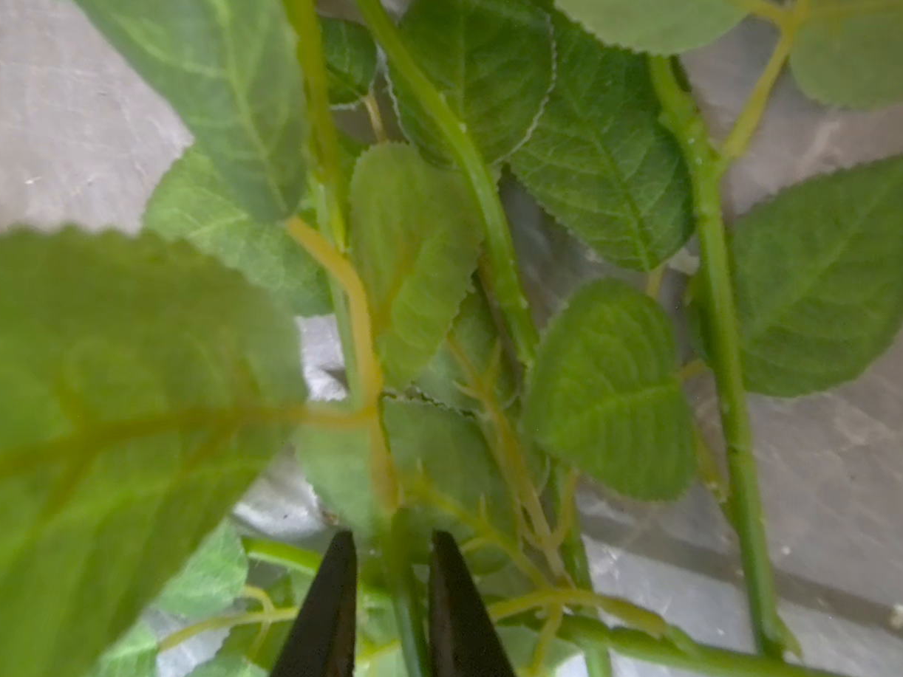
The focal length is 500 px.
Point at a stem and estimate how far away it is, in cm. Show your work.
Position in the image: (680, 113)
Endpoints: (682, 88), (784, 653)
Size in pixels = √((784 − 682)² + (653 − 88)²) = 574 px
Actual size ≈ 10.5 cm
Depth = focal length × actual size / size in pixels = 500 × 10.5 / 574 = 9.1 cm
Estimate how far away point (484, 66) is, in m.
0.098
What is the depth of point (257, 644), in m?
0.106
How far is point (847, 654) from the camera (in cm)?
10.3
